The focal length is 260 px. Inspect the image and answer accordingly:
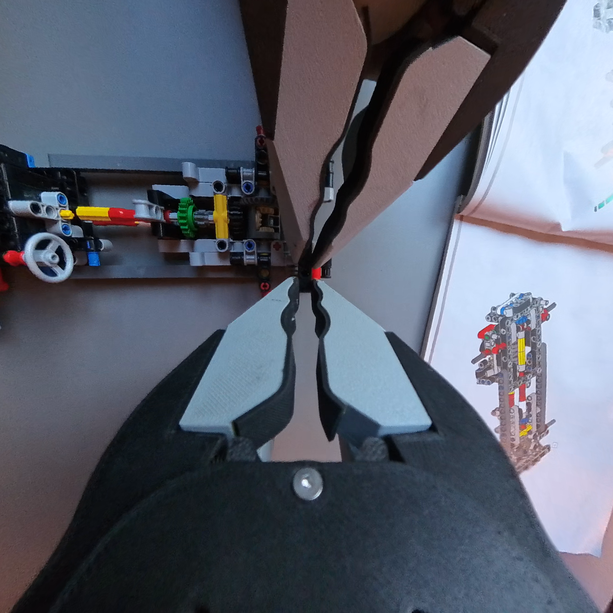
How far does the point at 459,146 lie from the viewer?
17.3cm

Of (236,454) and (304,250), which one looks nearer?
(236,454)

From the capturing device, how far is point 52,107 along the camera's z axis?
0.515 feet

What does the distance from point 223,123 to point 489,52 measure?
0.143 m

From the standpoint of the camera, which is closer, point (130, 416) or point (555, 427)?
point (130, 416)

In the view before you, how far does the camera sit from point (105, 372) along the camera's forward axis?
0.184 metres

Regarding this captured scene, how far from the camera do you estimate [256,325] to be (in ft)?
0.322

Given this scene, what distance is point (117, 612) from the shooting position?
3.6 centimetres

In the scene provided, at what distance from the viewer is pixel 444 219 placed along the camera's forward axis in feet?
0.593

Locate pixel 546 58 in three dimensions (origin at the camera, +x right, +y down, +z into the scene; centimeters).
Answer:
(14.3, -14.8, 15.4)

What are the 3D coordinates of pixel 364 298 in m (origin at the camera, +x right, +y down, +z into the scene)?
(0.042, -0.006, 0.186)

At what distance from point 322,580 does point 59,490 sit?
0.266 m

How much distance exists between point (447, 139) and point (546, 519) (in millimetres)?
316

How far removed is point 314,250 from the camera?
0.463 ft

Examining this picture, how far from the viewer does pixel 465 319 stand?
18.9 centimetres

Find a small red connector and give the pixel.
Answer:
(316, 273)

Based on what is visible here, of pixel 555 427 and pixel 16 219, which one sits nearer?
pixel 16 219

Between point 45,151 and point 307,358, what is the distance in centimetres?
21.4
